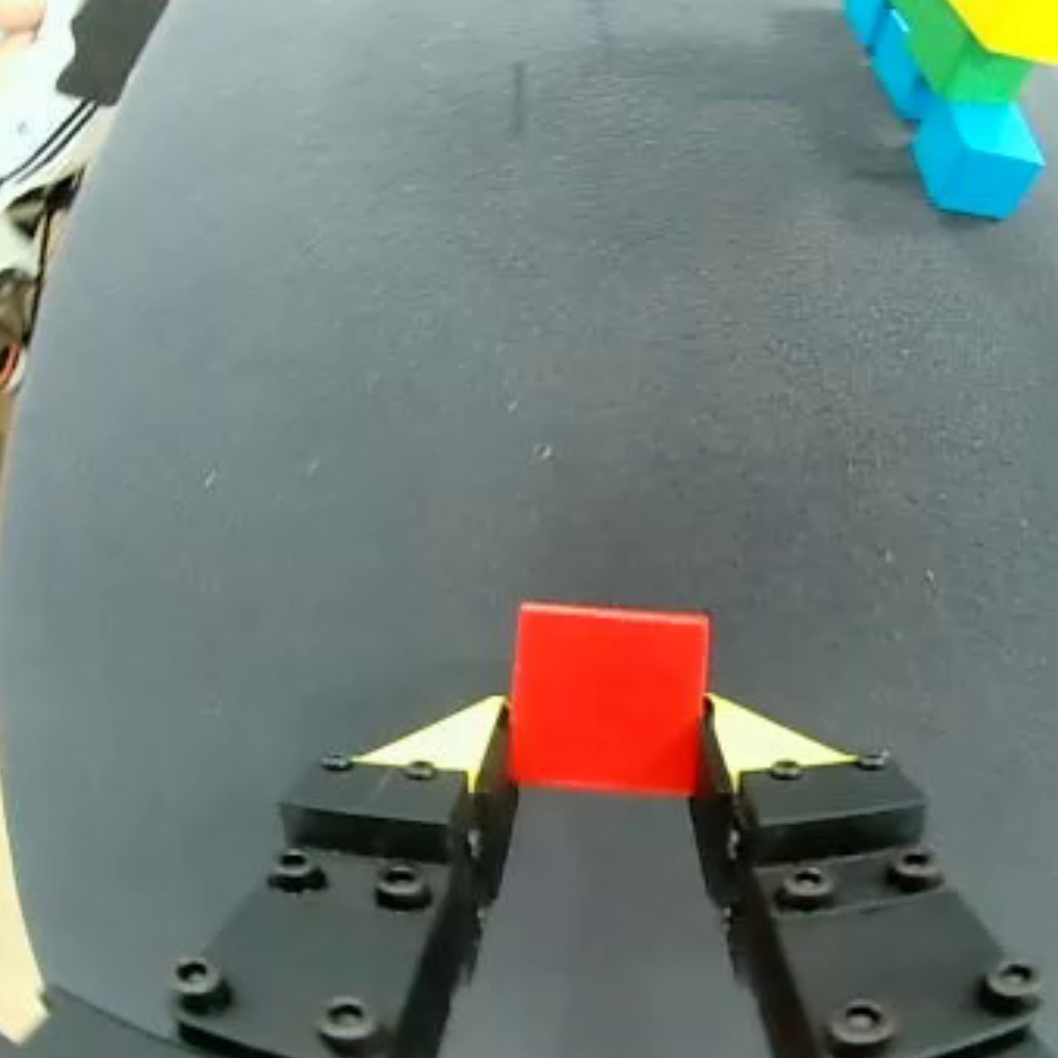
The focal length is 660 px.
- How wide must the gripper open to fit around the red cube at (610, 691)? A rough figure will do.
- 3 centimetres
- Which is further into the scene, the green cube at (969, 76) or the red cube at (610, 691)?
Options: the green cube | the red cube
- the green cube
